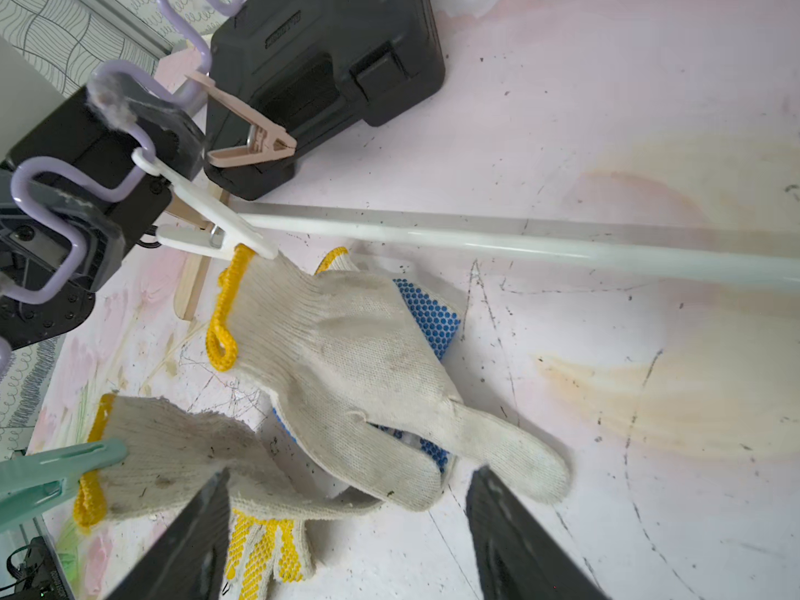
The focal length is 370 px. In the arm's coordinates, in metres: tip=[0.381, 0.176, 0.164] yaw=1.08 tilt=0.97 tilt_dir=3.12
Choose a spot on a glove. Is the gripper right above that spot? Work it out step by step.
Glove: pixel (378, 367)
Going straight down, the gripper lands at: (491, 461)
Offset right in the image: about -0.042 m
Offset up in the image: about 0.046 m
Image right, in the arm's axes = (cos(yaw), sin(yaw)) = (cos(1.08), sin(1.08)) = (0.471, 0.882)
Image up, in the arm's axes = (-sin(yaw), cos(yaw)) = (-0.882, 0.471)
Move = offset right * image right + offset up * image up = -0.042 * (0.471, 0.882) + 0.046 * (-0.882, 0.471) = (-0.060, -0.015) m
Target = tip + move = (0.381, 0.176) + (-0.060, -0.015) = (0.321, 0.161) m
Distance to move = sqrt((-0.060)^2 + (-0.015)^2) = 0.062 m
Lined up (within 0.02 m)? 0.062 >= 0.02, so no
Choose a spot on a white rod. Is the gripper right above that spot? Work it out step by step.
White rod: pixel (752, 276)
Going straight down, the gripper lands at: (491, 461)
Offset right in the image: about 0.125 m
Offset up in the image: about 0.076 m
Image right, in the arm's axes = (cos(yaw), sin(yaw)) = (cos(1.08), sin(1.08)) = (0.471, 0.882)
Image up, in the arm's axes = (-sin(yaw), cos(yaw)) = (-0.882, 0.471)
Move = offset right * image right + offset up * image up = 0.125 * (0.471, 0.882) + 0.076 * (-0.882, 0.471) = (-0.008, 0.146) m
Target = tip + move = (0.381, 0.176) + (-0.008, 0.146) = (0.373, 0.322) m
Distance to move = sqrt((-0.008)^2 + 0.146^2) = 0.146 m
Lined up (within 0.02 m)? 0.146 >= 0.02, so no
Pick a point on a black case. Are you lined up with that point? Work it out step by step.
Black case: pixel (326, 51)
Going straight down, the gripper lands at: (491, 461)
Offset right in the image: about -0.069 m
Offset up in the image: about 0.269 m
Image right, in the arm's axes = (cos(yaw), sin(yaw)) = (cos(1.08), sin(1.08)) = (0.471, 0.882)
Image up, in the arm's axes = (-sin(yaw), cos(yaw)) = (-0.882, 0.471)
Move = offset right * image right + offset up * image up = -0.069 * (0.471, 0.882) + 0.269 * (-0.882, 0.471) = (-0.270, 0.066) m
Target = tip + move = (0.381, 0.176) + (-0.270, 0.066) = (0.111, 0.242) m
Distance to move = sqrt((-0.270)^2 + 0.066^2) = 0.278 m
Lined up (within 0.02 m)? 0.278 >= 0.02, so no
